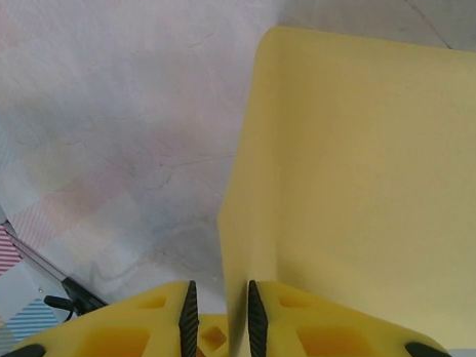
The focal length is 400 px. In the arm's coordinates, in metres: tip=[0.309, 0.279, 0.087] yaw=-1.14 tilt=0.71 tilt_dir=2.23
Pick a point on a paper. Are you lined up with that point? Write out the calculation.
Paper: pixel (385, 190)
Going straight down, the gripper lands at: (357, 155)
Offset right in the picture ≈ 0.012 m
Offset up in the picture ≈ -0.010 m
Picture right, in the arm's axes = (cos(yaw), sin(yaw)) = (cos(-1.14), sin(-1.14)) = (0.418, -0.909)
Picture up, in the arm's axes = (-sin(yaw), cos(yaw)) = (0.909, 0.418)
Move = offset right · picture right + offset up · picture up = 0.012 · (0.418, -0.909) + (-0.010) · (0.909, 0.418) = (-0.004, -0.015) m
Goal = tip + move = (0.309, 0.279) + (-0.004, -0.015) = (0.305, 0.264) m
Length of the move = √((-0.004)² + (-0.015)²) = 0.016 m
Lined up (within 0.02 m)? 0.016 < 0.02, so yes
